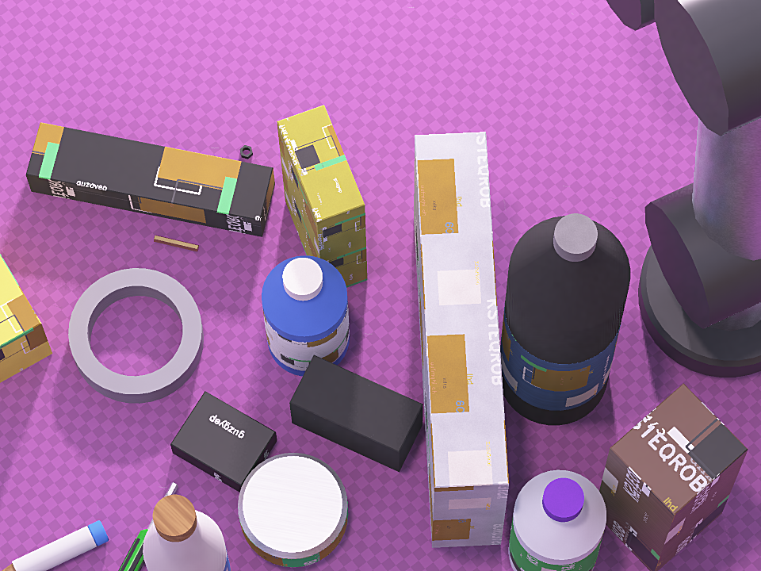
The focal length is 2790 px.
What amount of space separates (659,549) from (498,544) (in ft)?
0.457

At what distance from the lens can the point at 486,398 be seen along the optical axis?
6.699 ft

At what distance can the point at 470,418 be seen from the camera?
80.19 inches

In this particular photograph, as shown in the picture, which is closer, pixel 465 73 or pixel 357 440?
pixel 357 440

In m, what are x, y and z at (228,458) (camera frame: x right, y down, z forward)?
(-0.119, 0.135, 2.181)

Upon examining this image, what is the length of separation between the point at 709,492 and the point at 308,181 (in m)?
0.379

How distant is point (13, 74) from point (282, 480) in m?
0.429

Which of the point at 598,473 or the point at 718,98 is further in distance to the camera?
the point at 598,473

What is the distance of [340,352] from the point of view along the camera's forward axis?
221.5 cm

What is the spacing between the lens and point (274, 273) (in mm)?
2147

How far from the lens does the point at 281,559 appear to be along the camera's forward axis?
2.154 m

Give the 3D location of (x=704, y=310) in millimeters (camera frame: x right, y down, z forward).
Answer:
(242, 19, 2091)

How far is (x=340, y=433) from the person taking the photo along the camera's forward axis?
7.149ft

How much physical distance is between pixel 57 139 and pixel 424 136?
0.330 meters

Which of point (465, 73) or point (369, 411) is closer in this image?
point (369, 411)

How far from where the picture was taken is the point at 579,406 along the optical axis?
2.181 metres

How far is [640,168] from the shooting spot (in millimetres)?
2290

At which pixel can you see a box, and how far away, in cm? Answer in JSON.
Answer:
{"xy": [460, 340], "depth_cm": 205.7}
